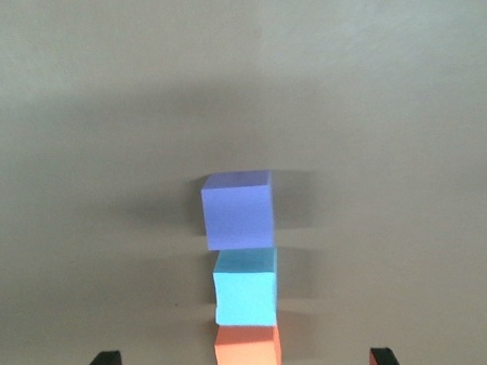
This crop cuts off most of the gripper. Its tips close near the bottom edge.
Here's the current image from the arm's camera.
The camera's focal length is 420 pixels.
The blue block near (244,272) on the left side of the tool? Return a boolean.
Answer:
true
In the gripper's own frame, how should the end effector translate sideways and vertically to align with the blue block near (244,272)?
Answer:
0.6 in to the left, then 1.2 in down
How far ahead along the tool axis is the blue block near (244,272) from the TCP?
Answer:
8.8 in
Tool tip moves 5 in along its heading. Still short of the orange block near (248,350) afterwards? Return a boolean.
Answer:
true
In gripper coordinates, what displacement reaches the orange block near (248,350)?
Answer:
0.5 in to the left, then 4.8 in down, then 10.0 in forward
